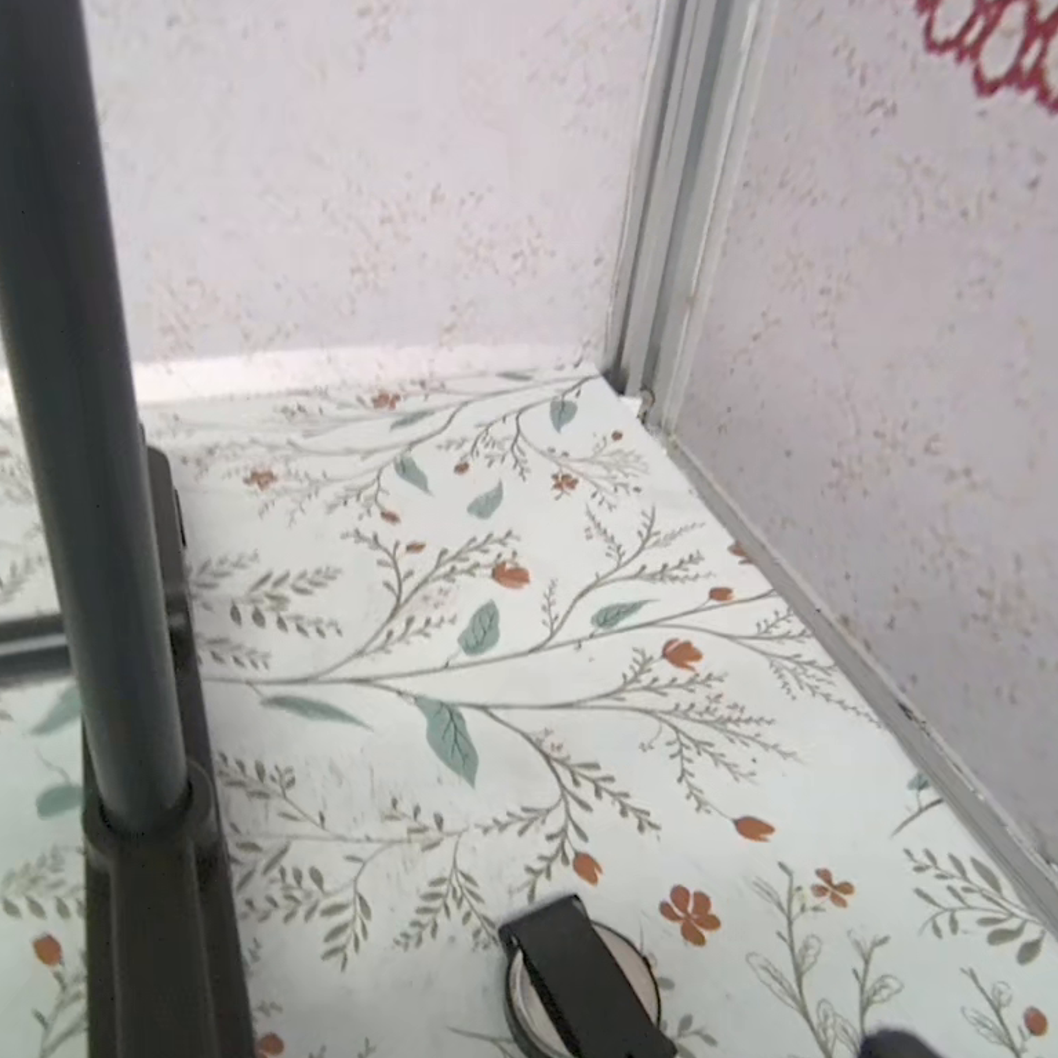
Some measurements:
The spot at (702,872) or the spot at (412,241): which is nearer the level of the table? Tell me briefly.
The spot at (702,872) is lower.
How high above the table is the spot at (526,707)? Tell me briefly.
Its height is 0.0 cm.
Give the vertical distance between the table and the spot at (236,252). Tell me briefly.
Its height is 5.6 cm.
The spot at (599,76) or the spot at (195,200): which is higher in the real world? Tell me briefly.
It's the spot at (599,76).
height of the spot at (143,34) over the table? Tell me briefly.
It's 15.4 cm up.
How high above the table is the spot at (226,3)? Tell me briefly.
It's 16.5 cm up.
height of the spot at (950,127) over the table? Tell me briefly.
Its height is 15.3 cm.
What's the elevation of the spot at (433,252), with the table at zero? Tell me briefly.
Its height is 4.9 cm.
